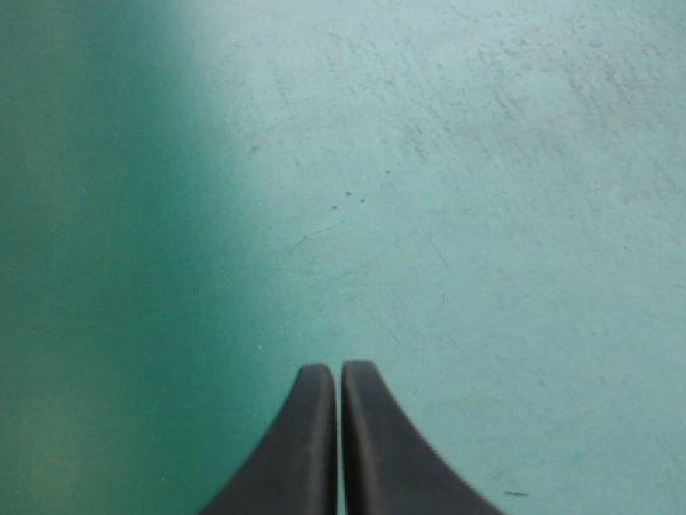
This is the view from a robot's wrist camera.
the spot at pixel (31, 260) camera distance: 37.2 centimetres.
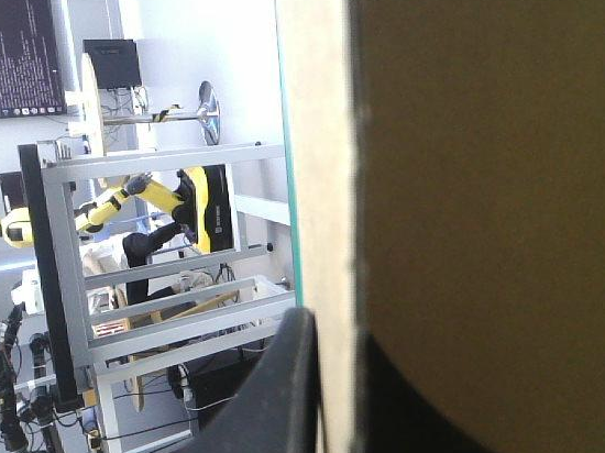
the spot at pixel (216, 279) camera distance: 328.7 centimetres.
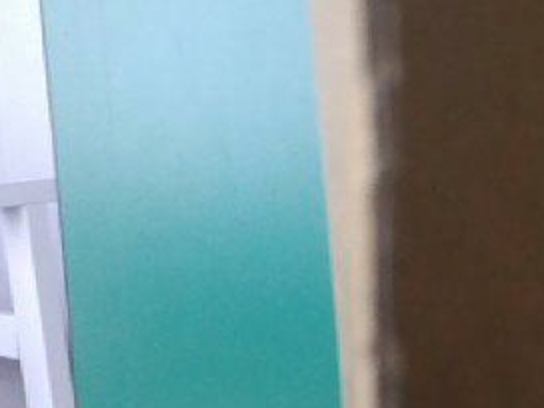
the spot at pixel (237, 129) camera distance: 43.0 centimetres.
